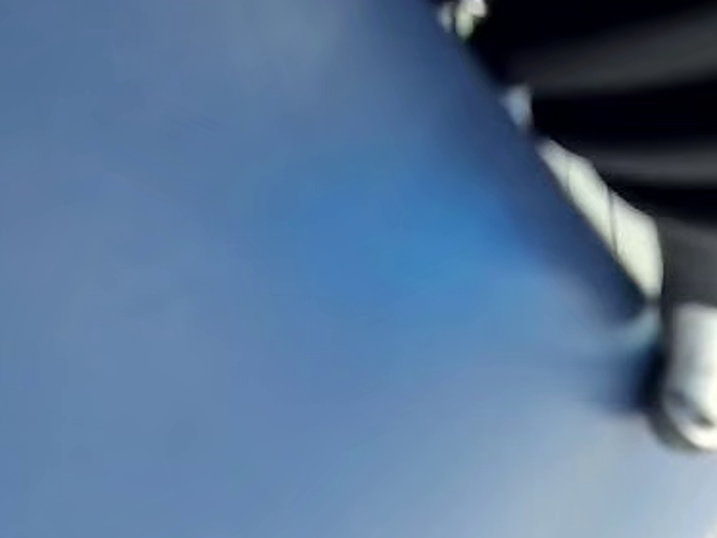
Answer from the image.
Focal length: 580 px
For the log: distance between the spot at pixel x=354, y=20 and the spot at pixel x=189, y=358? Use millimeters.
49

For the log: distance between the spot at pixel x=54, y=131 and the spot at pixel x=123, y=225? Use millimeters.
12

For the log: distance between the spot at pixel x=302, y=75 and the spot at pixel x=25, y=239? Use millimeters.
38

